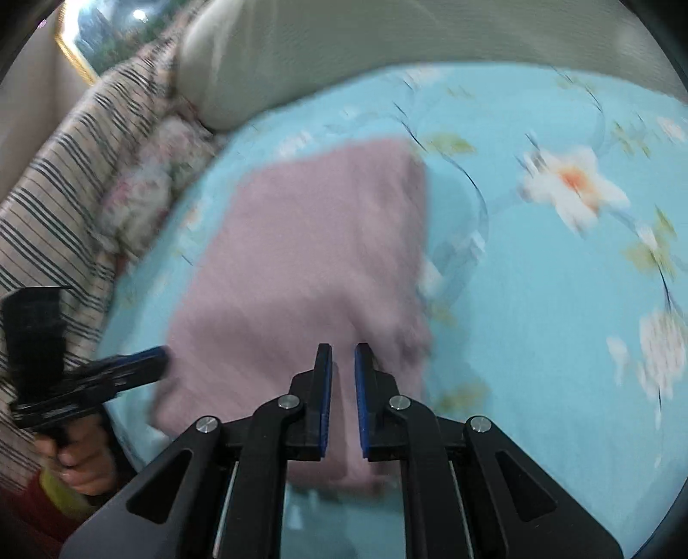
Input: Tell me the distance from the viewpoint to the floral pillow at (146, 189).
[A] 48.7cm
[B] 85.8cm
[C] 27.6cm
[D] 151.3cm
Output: A
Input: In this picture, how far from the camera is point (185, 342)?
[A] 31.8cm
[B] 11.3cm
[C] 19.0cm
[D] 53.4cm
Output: C
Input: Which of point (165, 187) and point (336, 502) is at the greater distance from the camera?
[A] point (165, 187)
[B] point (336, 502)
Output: A
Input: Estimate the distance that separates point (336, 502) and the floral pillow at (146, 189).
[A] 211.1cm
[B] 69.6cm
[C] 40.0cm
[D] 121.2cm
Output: B
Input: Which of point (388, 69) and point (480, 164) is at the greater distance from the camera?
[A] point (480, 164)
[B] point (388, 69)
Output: B
